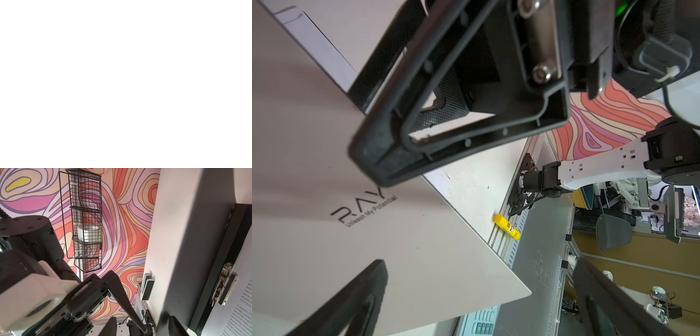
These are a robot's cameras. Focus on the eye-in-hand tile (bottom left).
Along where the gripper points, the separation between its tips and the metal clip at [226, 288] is one hundred seventeen millimetres.
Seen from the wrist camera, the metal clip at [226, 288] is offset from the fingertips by one hundred eighty-two millimetres right.
